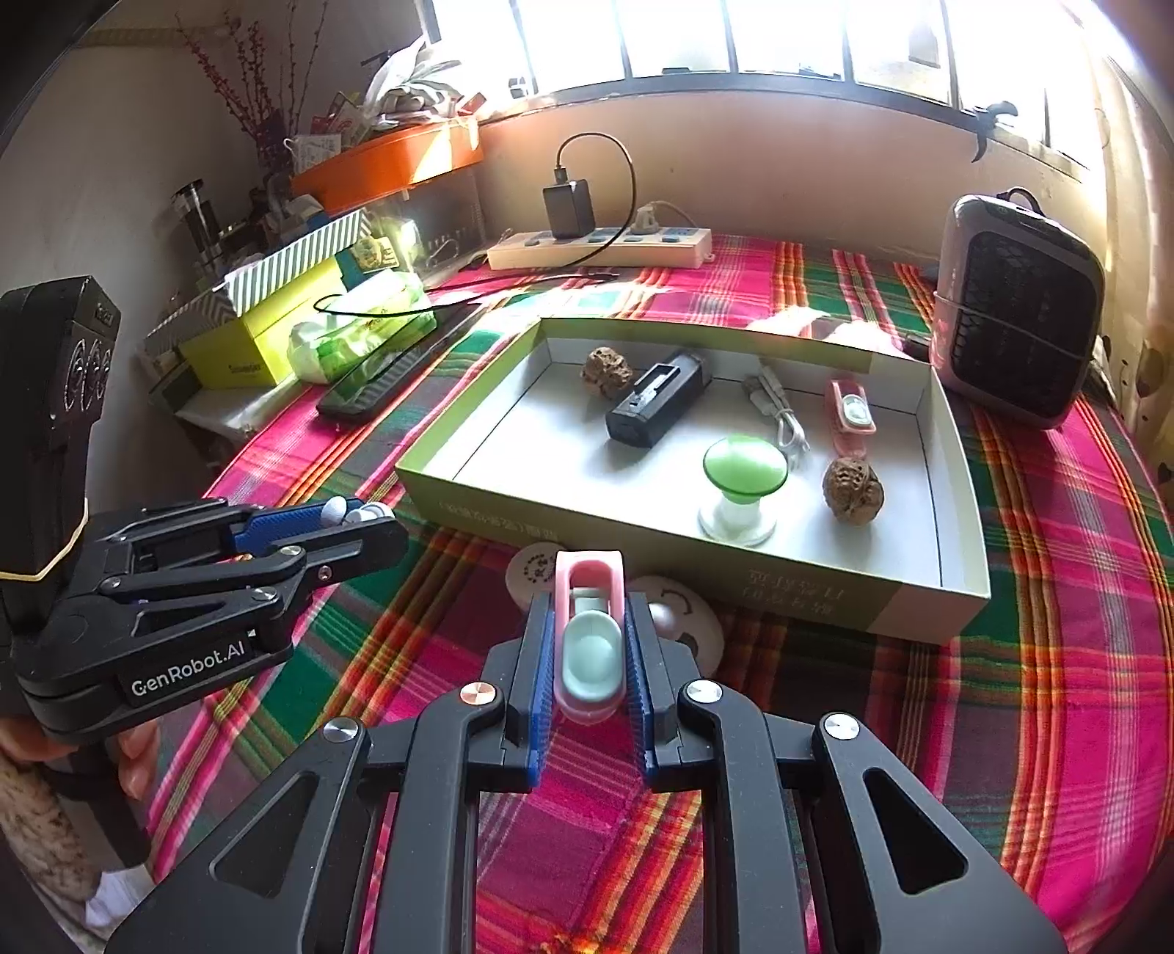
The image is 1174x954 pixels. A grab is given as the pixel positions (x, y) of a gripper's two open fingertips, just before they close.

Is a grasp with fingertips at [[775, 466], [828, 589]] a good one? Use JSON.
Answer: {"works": false, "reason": "slips"}

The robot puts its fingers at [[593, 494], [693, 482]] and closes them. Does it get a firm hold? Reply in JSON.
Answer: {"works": false, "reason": "finger_hits_object"}

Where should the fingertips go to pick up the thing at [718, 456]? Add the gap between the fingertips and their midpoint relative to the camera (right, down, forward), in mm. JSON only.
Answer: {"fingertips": [[677, 498], [803, 514]], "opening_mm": 55, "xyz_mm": [65, 6, 179]}

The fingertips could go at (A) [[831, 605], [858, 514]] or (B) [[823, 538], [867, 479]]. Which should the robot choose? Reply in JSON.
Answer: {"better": "B", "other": "finger_hits_object"}

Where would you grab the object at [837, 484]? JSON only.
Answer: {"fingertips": [[787, 473], [912, 525]]}

